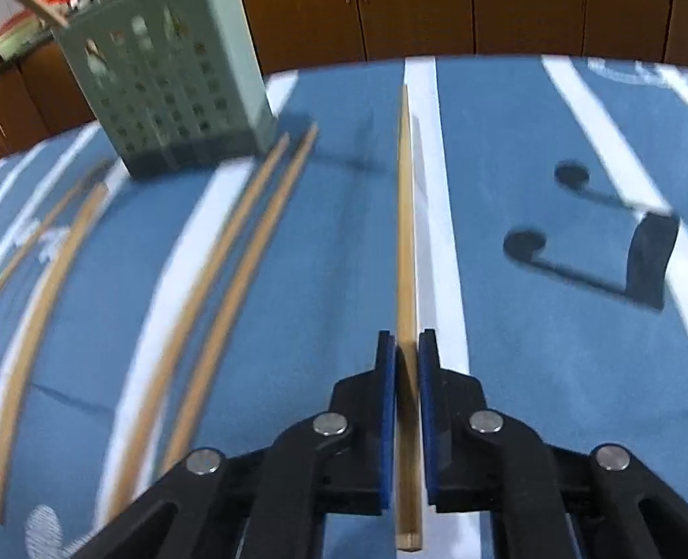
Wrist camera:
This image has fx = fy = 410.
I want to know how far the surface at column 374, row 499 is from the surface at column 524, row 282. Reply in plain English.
Looks like 137 millimetres.
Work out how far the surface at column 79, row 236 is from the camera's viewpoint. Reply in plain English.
Looks like 269 millimetres.
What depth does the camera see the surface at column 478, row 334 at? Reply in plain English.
160 millimetres, roughly.
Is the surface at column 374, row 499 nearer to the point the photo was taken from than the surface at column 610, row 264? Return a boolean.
True
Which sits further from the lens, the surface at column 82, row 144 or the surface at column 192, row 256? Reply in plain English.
The surface at column 82, row 144 lies farther out.
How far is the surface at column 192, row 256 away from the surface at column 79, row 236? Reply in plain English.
It comes to 128 millimetres.
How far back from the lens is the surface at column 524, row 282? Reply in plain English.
It's 171 millimetres away.
